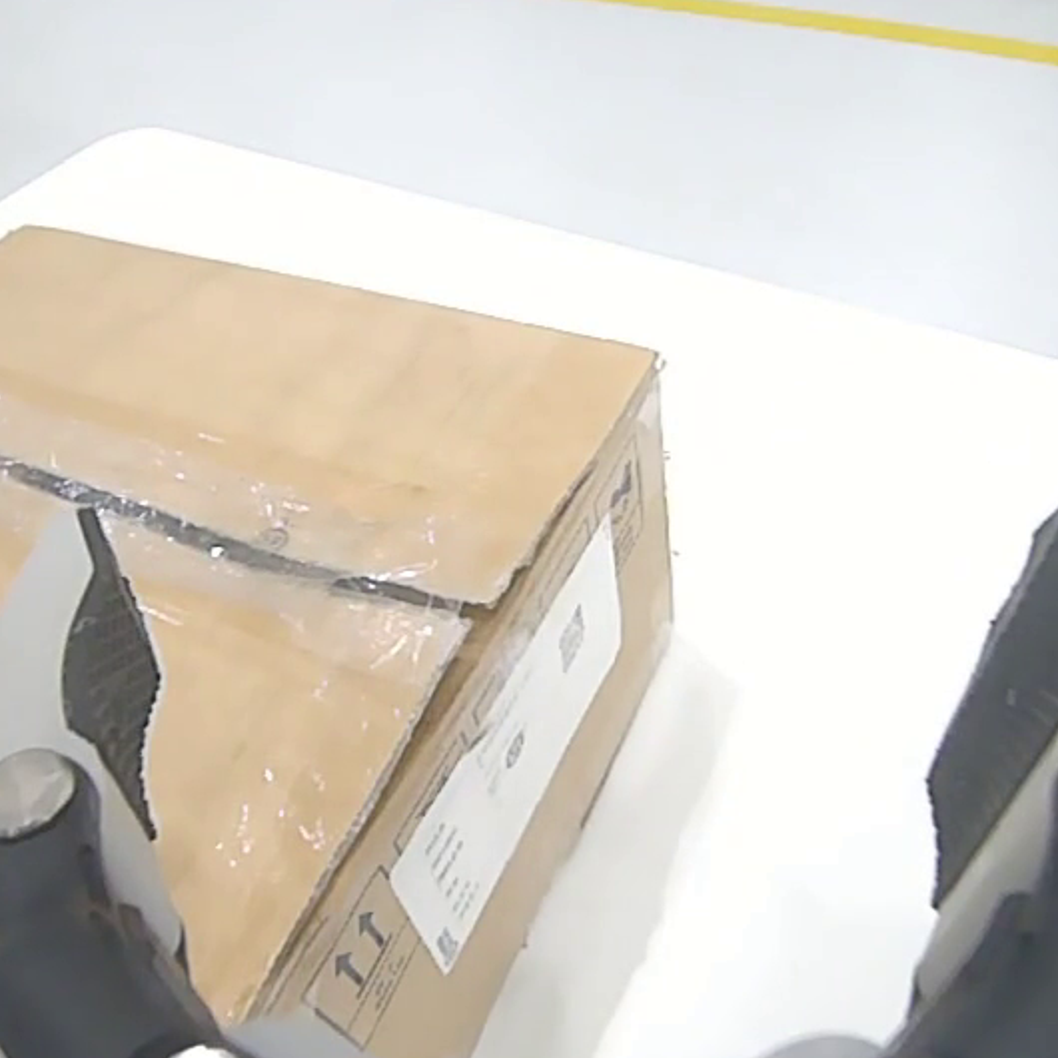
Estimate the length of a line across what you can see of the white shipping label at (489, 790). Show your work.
True span ≈ 12.7 cm
Edges: (418, 926), (614, 554)
Span in pixels = √((614 - 418)² + (926 - 554)²) = 420 px
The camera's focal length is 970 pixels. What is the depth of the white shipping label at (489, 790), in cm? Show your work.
Distance from the camera = focal length × true span / span in pixels = 970 × 12.7 / 420 = 29.3 cm
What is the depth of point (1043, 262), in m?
1.536
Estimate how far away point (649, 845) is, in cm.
37.4
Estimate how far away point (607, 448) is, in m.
0.298
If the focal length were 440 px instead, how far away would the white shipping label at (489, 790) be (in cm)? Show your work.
Distance from the camera = focal length × true span / span in pixels = 440 × 12.7 / 420 = 13.3 cm
